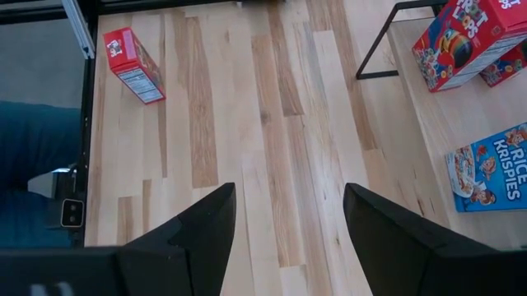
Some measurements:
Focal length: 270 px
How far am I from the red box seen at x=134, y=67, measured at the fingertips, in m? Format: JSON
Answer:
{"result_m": 0.399}
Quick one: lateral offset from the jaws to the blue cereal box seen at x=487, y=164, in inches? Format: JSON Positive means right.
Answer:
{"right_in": 8.4}
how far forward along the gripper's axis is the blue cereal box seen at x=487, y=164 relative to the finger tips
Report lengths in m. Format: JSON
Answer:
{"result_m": 0.148}
